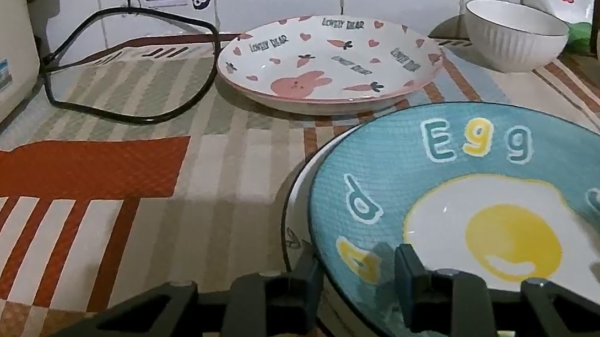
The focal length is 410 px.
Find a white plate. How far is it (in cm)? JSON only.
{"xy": [309, 63], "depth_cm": 39.0}
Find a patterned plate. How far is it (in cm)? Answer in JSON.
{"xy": [505, 195], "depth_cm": 21.6}
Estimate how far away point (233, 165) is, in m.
0.274
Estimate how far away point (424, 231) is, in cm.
19.4
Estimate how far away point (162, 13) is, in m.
0.427
